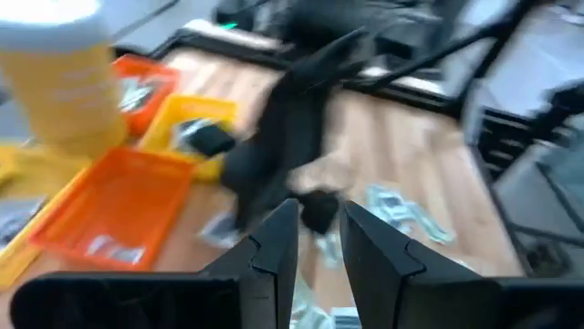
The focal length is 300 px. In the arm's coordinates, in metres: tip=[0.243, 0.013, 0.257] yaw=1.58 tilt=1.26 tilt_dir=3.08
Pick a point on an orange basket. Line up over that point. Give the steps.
Orange basket: pixel (119, 206)
Going straight down, the gripper lands: below the picture
Offset right in the picture ≈ -0.193 m
Offset up in the picture ≈ 0.193 m
Picture right, in the arm's axes = (cos(yaw), sin(yaw)) = (cos(1.58), sin(1.58)) = (-0.009, 1.000)
Picture up, in the arm's axes = (-sin(yaw), cos(yaw)) = (-1.000, -0.009)
Move = offset right × picture right + offset up × picture up = -0.193 × (-0.009, 1.000) + 0.193 × (-1.000, -0.009) = (-0.191, -0.195) m
Target = tip + move = (0.243, 0.013) + (-0.191, -0.195) = (0.052, -0.182) m
Distance to move = √((-0.191)² + (-0.195)²) = 0.273 m
Already lined up (within 0.02 m)? 0.273 ≥ 0.02, so no
